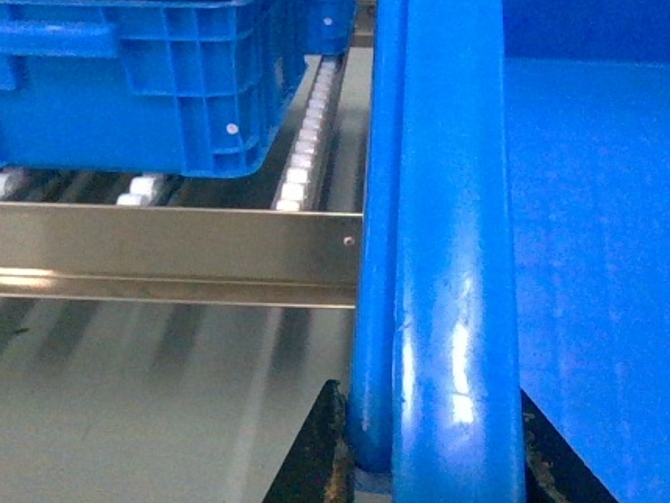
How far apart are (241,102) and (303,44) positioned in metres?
0.370

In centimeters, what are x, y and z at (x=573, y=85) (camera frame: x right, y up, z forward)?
(11.4, 7.9, 29.5)

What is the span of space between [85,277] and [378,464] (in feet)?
1.878

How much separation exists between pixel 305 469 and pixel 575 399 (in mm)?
180

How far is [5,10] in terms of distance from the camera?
0.551 m

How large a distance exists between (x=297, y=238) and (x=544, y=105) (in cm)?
30.3

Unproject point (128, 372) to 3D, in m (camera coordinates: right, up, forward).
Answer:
(-0.286, -0.170, 0.892)

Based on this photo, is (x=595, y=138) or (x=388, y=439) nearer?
(x=388, y=439)

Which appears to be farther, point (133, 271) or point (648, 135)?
point (133, 271)

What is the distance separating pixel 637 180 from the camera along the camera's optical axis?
0.267 meters

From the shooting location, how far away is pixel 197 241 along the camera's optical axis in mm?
566

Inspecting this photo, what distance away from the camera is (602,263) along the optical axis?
0.824ft

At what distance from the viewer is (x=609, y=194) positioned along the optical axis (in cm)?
26.5

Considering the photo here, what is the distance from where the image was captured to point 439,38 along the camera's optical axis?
9.9 centimetres

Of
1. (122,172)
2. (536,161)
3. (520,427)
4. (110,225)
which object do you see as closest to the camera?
(520,427)

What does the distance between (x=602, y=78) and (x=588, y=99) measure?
0.015 metres

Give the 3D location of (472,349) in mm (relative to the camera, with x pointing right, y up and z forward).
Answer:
(17, -12, 77)

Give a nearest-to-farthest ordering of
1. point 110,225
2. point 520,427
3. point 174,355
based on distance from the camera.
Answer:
point 520,427, point 110,225, point 174,355

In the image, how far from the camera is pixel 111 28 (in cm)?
54.4

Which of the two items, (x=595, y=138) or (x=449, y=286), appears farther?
(x=595, y=138)

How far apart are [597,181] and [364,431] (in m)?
0.225

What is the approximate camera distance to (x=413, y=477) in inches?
2.78

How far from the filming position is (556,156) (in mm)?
275
